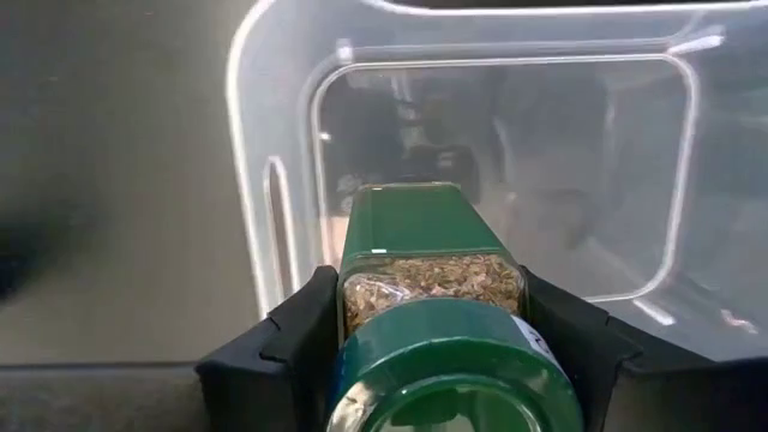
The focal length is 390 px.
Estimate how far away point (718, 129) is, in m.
0.19
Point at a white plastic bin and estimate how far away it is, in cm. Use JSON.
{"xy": [585, 109], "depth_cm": 18.0}
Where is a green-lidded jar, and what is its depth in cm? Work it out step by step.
Position in the image: (447, 365)
Edge pixels: (337, 364), (558, 364)
Span in the image = 558 − 337 = 221 px
Real span ≈ 3.7 cm
Distance = focal length × real span ÷ span in the image = 390 × 3.7 ÷ 221 = 6.5 cm
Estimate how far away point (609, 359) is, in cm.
5.9
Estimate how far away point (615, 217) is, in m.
0.20
